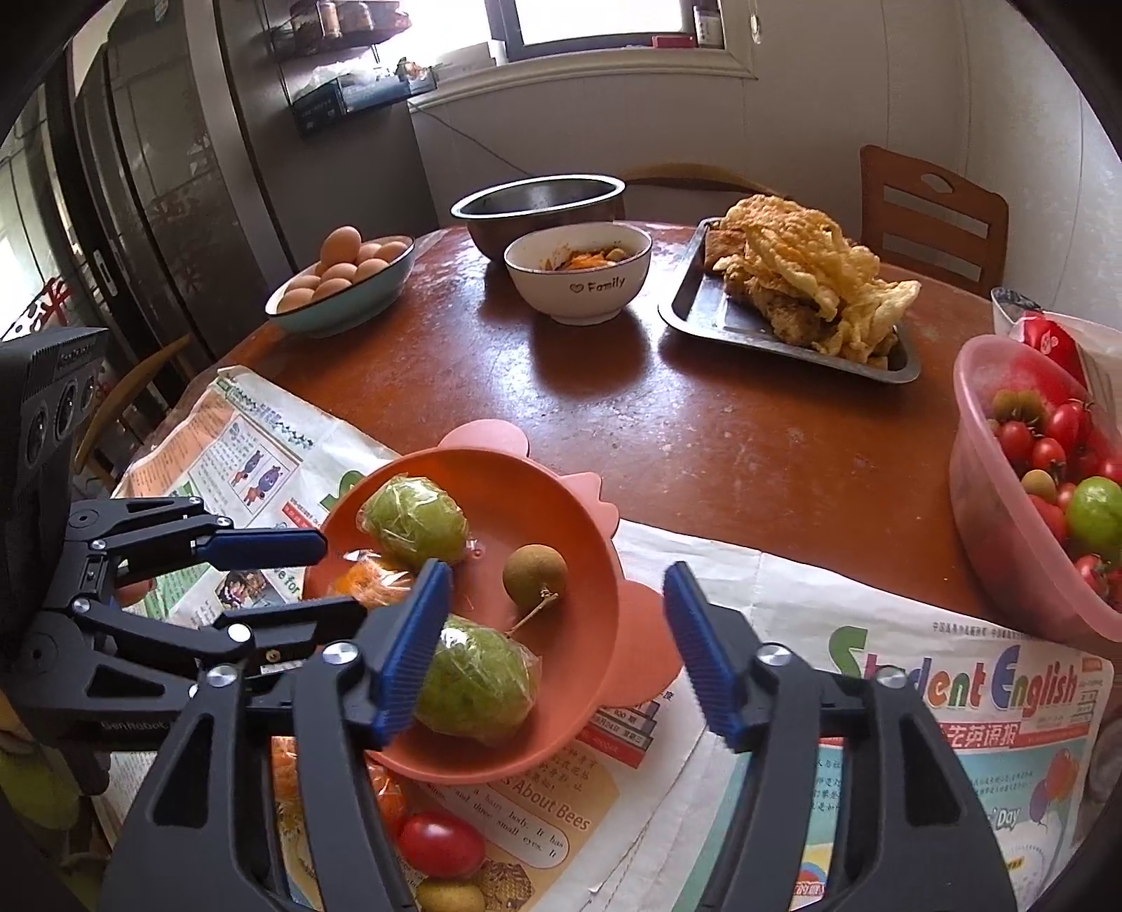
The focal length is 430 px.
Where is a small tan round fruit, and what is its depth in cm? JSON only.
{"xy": [535, 574], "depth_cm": 16.3}
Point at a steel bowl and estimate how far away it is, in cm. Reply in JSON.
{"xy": [500, 226], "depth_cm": 36.2}
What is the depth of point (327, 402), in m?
0.312
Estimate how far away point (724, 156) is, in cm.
80.6
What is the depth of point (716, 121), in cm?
74.2
